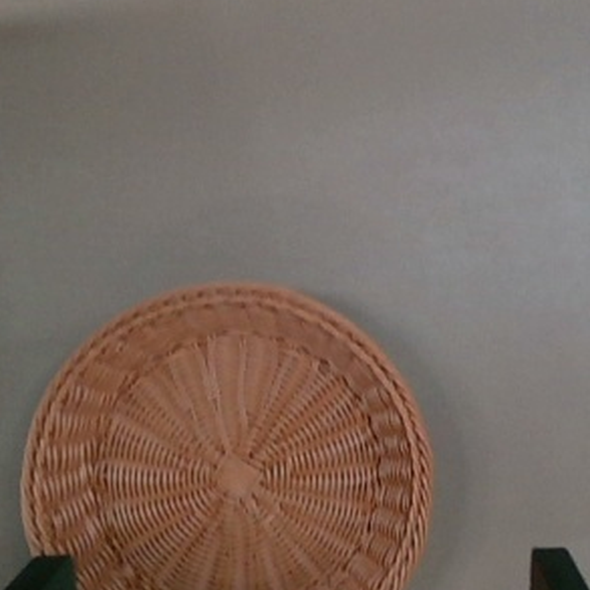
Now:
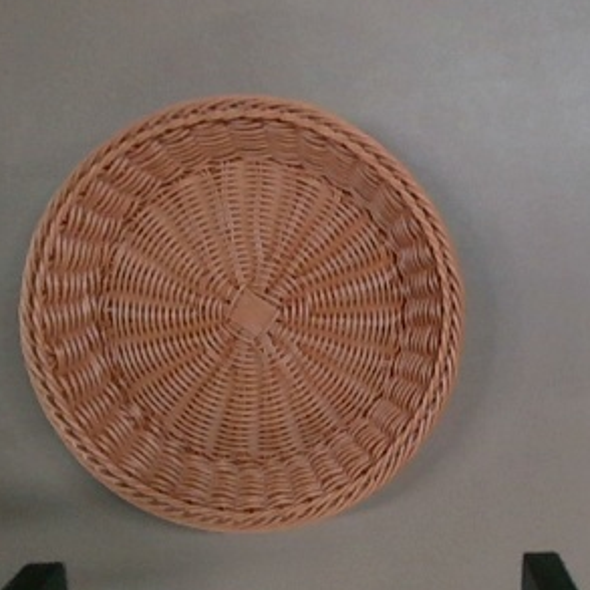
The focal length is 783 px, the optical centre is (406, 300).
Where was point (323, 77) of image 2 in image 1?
[301, 255]
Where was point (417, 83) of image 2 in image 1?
[387, 258]
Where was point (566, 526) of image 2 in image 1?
out of view
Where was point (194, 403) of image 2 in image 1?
[183, 562]
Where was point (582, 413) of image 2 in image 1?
hidden
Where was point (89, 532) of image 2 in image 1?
out of view
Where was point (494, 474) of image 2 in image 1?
out of view
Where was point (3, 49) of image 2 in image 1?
[11, 239]
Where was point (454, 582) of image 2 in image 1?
out of view
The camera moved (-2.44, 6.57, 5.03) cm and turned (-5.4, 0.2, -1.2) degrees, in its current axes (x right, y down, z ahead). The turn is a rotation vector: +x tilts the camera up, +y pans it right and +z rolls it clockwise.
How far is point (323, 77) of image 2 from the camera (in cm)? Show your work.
In image 1: (301, 255)
Lens distortion: small
Without the rotation = (301, 255) rotated by (5.4, -0.2, 1.2) degrees = (299, 178)
Parallax in y = 178 - 77 = 101 px
Pixels from centre = 178 - 300 = -122 px
Depth = (focal length * move down - pixels from centre * move ahead) / parallax = (783 * 6.57 - (-122) * 5.03) / 101 = (5144.31 - (-613.66)) / 101 = 5757.97 / 101 = 57.0 cm
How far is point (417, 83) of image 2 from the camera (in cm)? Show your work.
In image 1: (387, 258)
Lens distortion: small
Without the rotation = (387, 258) rotated by (5.4, -0.2, 1.2) degrees = (386, 183)
Parallax in y = 183 - 83 = 100 px
Pixels from centre = 183 - 300 = -117 px
Depth = (focal length * move down - pixels from centre * move ahead) / parallax = (783 * 6.57 - (-117) * 5.03) / 100 = (5144.31 - (-588.51)) / 100 = 5732.82 / 100 = 57.3 cm
